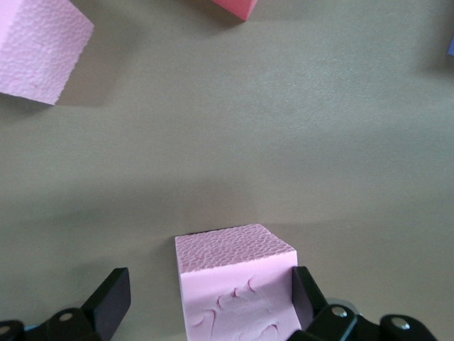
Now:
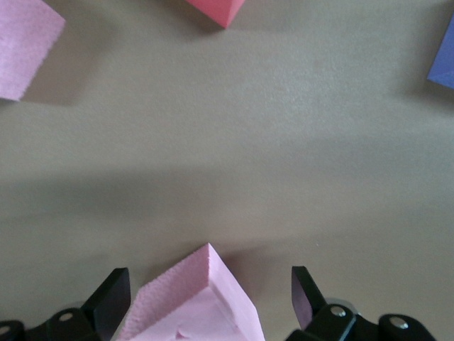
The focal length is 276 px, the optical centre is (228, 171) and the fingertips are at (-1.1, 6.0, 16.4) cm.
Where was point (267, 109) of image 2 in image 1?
[290, 95]
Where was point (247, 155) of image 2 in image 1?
[275, 142]
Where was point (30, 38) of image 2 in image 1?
[65, 43]
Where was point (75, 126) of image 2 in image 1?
[107, 125]
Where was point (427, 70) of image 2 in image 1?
[447, 45]
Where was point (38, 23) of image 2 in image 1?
[72, 28]
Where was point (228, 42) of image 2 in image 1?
[248, 34]
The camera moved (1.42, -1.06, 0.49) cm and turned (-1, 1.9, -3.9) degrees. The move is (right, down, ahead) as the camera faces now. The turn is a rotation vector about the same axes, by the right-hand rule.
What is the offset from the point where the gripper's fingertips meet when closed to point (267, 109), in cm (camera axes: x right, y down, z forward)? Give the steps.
Same point in image 1: (290, 95)
Lens distortion: small
Corrected for the turn = (290, 95) rotated by (1, -1.9, 3.9) degrees = (286, 94)
Disparity in x = 286 - 267 = 19 px
Pixels from centre = 286 - 228 = 58 px
Depth = (focal length · move right - pixels from centre · move ahead) / disparity = (276 · 1.42 - 58 · 0.49) / 19 = (391.92 - 28.42) / 19 = 363.5 / 19 = 19.1 cm
Right of the camera = (x - centre x) · depth / focal length = (267 - 228) · 19.1 / 276 = 2.7 cm
Down from the camera = (y - centre y) · depth / focal length = (109 - 171) · 19.1 / 276 = -4.3 cm
Offset = (right, down, depth) - fingertips = (2.7, -4.3, 19.1) - (-1.1, 6.0, 16.4) = (3.8, -10.3, 2.7) cm
Is that point where the fingertips would close? no
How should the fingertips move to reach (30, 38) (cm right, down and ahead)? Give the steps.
Same point in image 1: (65, 43)
Lens distortion: small
Corrected for the turn = (65, 43) rotated by (1, -1.9, 3.9) degrees = (61, 23)
Disparity in x = 61 - 30 = 31 px
Pixels from centre = 61 - 228 = -167 px
Depth = (focal length · move right - pixels from centre · move ahead) / disparity = (276 · 1.42 - (-167) · 0.49) / 31 = (391.92 - (-81.83)) / 31 = 473.75 / 31 = 15.3 cm
Right of the camera ≈ -11.1 cm
Down from the camera ≈ -7.5 cm
Offset = (right, down, depth) - fingertips = (-11.1, -7.5, 15.3) - (-1.1, 6.0, 16.4) = (-10.0, -13.5, -1.1) cm
Is that point where the fingertips would close? no
